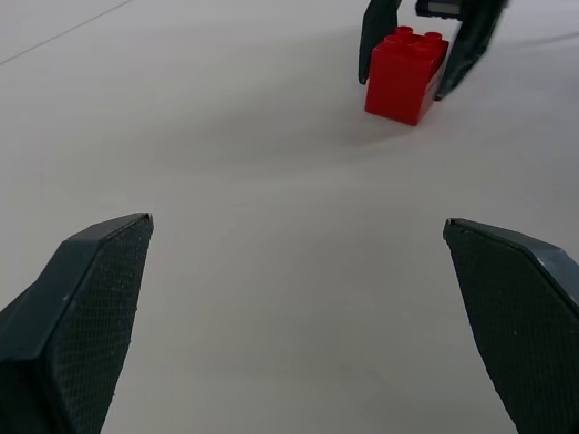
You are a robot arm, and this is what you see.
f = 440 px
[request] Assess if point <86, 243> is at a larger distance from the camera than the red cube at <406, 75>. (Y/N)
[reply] N
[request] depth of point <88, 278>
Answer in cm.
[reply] 6.6 cm
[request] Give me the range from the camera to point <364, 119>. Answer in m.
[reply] 0.264 m
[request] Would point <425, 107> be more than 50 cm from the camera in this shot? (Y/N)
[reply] N
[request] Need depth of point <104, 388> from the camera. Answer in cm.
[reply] 7.2 cm
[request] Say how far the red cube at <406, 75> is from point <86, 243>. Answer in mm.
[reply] 208 mm
